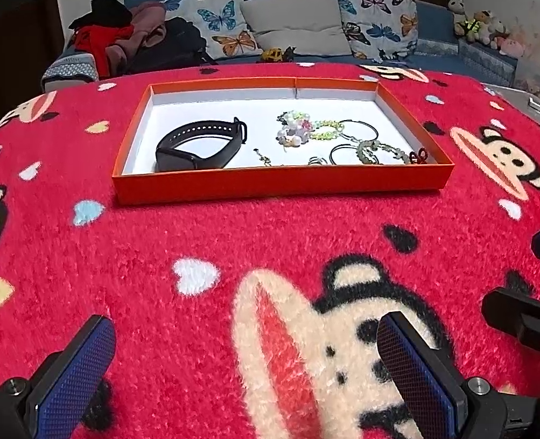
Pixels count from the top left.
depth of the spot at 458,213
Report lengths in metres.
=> 0.278
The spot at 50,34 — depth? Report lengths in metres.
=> 1.518
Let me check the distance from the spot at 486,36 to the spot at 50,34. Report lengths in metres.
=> 2.888
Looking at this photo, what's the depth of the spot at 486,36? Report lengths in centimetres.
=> 166.5
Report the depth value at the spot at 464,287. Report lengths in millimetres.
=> 214
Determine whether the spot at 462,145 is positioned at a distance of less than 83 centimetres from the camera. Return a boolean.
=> true
